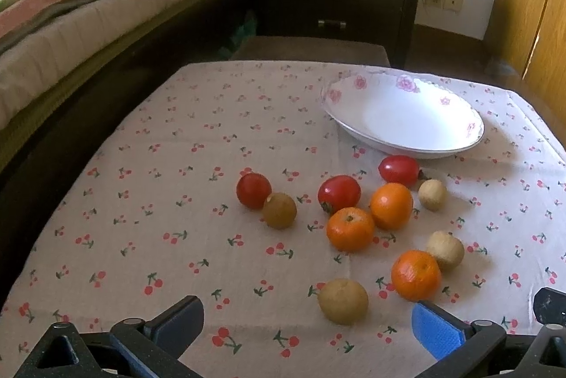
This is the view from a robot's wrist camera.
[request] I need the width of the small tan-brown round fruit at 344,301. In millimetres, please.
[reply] 30 mm
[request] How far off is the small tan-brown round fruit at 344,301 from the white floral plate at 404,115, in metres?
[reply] I get 0.268 m.
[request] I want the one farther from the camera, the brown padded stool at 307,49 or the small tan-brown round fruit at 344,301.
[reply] The brown padded stool sits farther back.
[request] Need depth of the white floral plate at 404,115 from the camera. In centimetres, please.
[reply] 37.1 cm or so.
